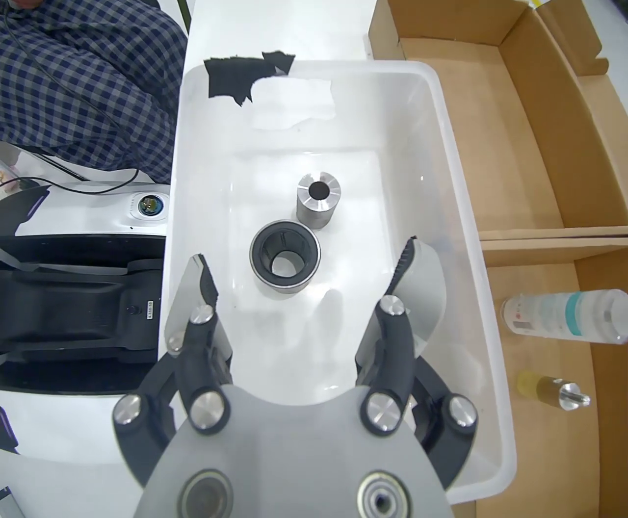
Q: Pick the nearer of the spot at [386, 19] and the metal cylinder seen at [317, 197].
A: The metal cylinder seen at [317, 197]
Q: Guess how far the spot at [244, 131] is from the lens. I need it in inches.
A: 9.0 in
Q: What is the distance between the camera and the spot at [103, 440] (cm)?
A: 39.3 cm
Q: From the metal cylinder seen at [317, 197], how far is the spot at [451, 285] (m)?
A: 0.122 m
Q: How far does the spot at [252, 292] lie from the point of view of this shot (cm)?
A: 22.9 cm
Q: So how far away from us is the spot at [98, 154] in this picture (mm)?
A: 425 mm
